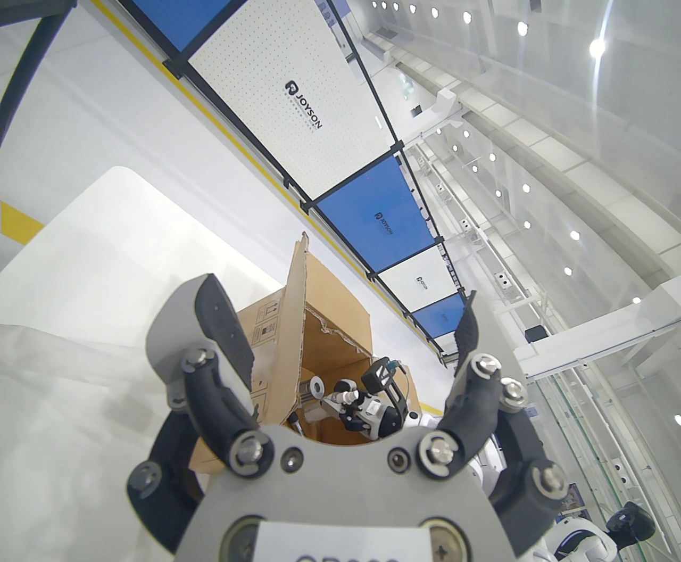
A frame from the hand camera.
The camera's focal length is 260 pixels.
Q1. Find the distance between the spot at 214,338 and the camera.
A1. Approximately 84 millimeters.

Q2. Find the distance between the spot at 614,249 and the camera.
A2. Approximately 4650 millimeters.

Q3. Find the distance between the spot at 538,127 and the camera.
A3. Approximately 5219 millimeters.

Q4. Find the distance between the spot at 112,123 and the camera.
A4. Approximately 1121 millimeters.

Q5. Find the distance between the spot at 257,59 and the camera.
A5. Approximately 1765 millimeters.

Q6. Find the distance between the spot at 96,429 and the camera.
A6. Approximately 262 millimeters.

